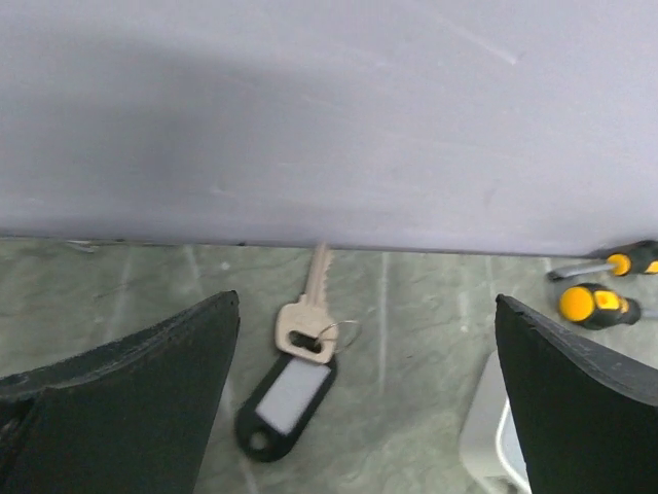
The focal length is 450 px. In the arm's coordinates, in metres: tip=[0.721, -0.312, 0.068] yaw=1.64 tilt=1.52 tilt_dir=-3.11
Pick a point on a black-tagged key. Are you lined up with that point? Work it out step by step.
Black-tagged key: at (299, 324)
Where the gripper would land if it went straight down: (311, 336)
Gap right in the picture: about -0.006 m
Gap up in the picture: about 0.002 m
Picture right, in the arm's axes = (cos(yaw), sin(yaw)) = (cos(1.64), sin(1.64)) = (-0.069, 0.998)
Picture up, in the arm's axes = (-sin(yaw), cos(yaw)) = (-0.998, -0.069)
Move = gap right * picture right + gap up * picture up = -0.006 * (-0.069, 0.998) + 0.002 * (-0.998, -0.069) = (-0.002, -0.006) m
New position = tip + move = (0.721, -0.312) + (-0.002, -0.006) = (0.719, -0.318) m
Length of the move = sqrt((-0.002)^2 + (-0.006)^2) = 0.006 m
Lined up (within 0.02 m)? 0.006 < 0.02, so yes
